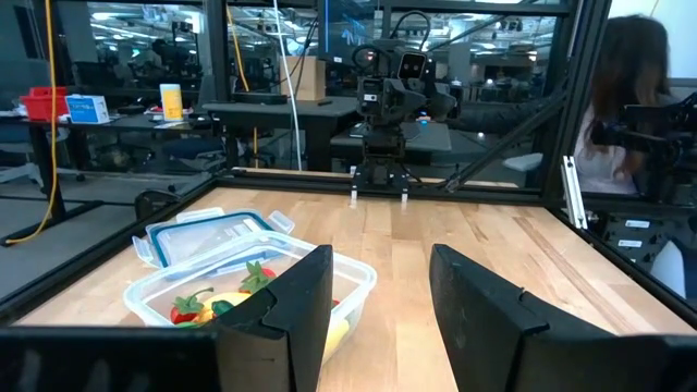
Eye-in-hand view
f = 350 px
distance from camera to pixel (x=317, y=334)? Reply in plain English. The depth of pixel (x=317, y=334) is 7.9 cm.
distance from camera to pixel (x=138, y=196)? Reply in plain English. The depth of pixel (x=138, y=196) is 62.6 cm.
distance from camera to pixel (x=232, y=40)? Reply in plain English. The depth of pixel (x=232, y=40) is 113.8 cm.
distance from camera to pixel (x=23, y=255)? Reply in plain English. The depth of pixel (x=23, y=255) is 192.0 cm.
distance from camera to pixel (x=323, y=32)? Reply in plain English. The depth of pixel (x=323, y=32) is 96.9 cm.
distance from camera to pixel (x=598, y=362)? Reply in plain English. The depth of pixel (x=598, y=362) is 4.3 cm.
